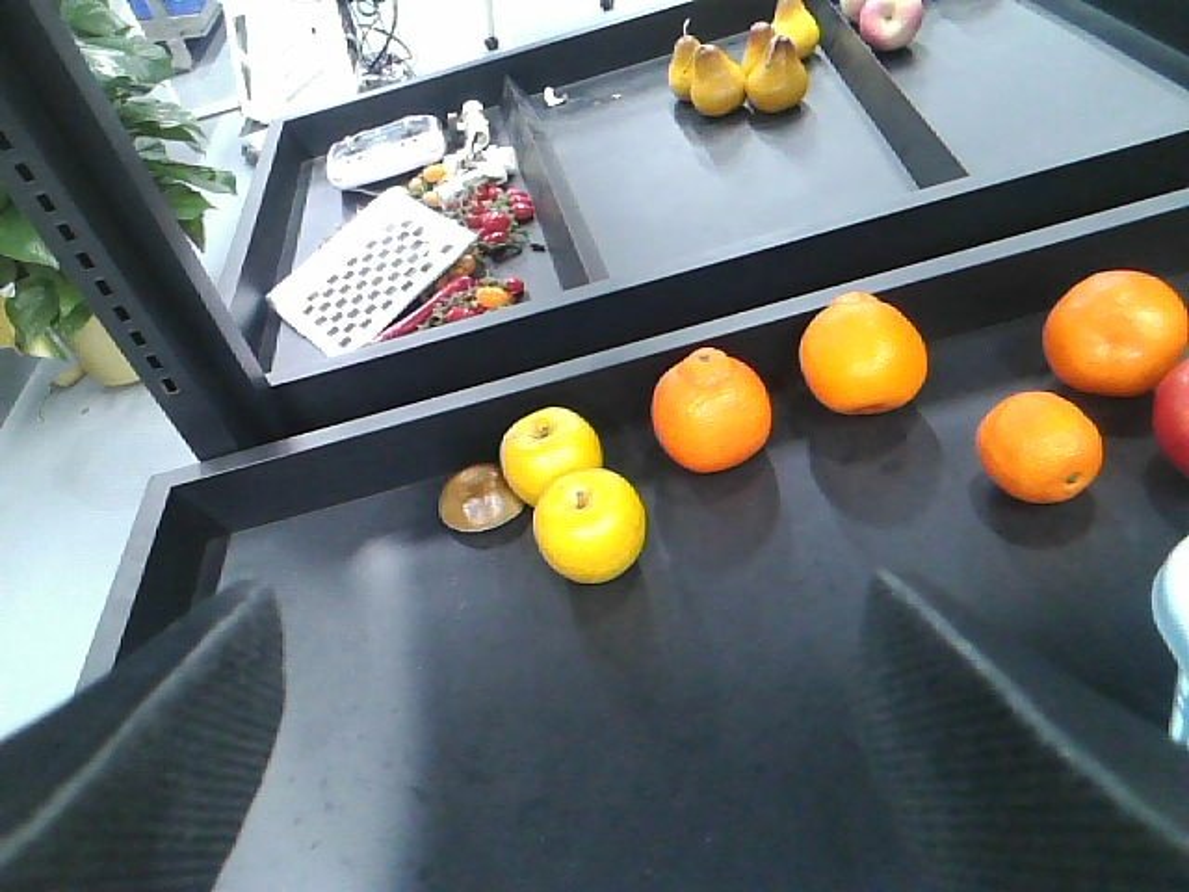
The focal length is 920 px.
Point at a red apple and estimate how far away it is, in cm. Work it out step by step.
Pixel: (1171, 409)
Edge pixels: (1171, 370), (1171, 461)
Apparent size = 461 − 370 = 91 px
Real size ≈ 6.0 cm
Depth = focal length × real size ÷ apparent size = 920 × 6.0 ÷ 91 = 60.7 cm
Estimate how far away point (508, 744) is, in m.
0.605
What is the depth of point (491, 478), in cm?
76.4
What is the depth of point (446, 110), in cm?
141.5
